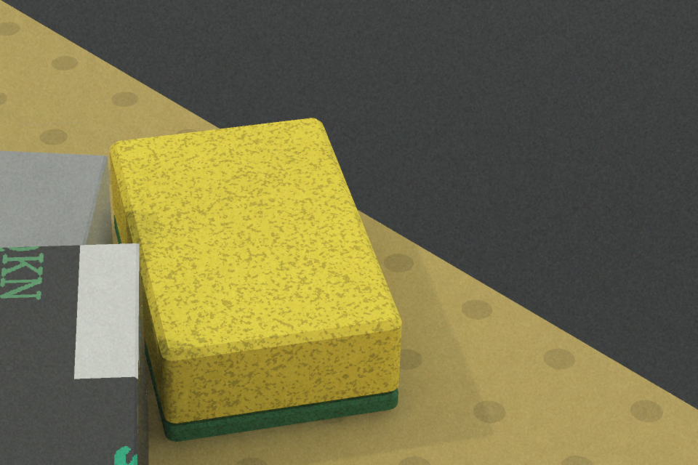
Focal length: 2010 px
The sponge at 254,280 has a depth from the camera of 56.3 cm.
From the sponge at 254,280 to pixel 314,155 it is 6.2 cm.
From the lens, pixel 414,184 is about 221.7 cm away.
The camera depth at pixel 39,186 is 56.5 cm.
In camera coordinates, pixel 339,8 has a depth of 250.4 cm.
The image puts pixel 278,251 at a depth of 57.3 cm.
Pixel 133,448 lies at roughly 46.4 cm from the camera.
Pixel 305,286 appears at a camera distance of 56.1 cm.
